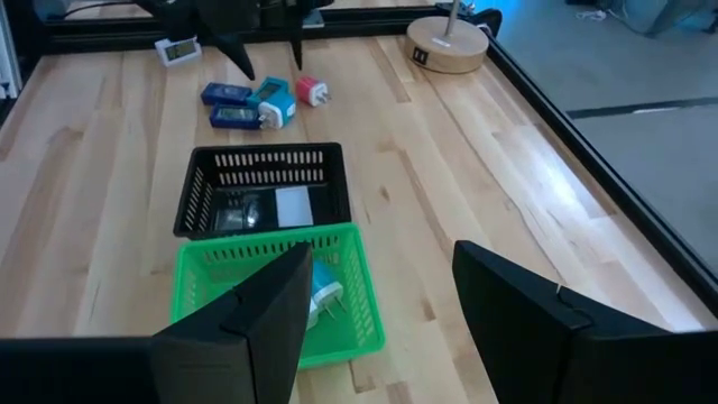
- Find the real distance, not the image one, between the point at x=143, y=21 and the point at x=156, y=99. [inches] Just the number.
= 7.6
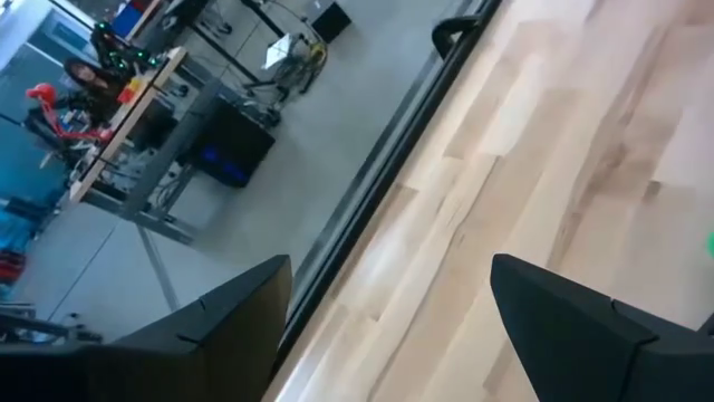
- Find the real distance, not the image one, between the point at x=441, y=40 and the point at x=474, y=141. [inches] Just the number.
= 8.4
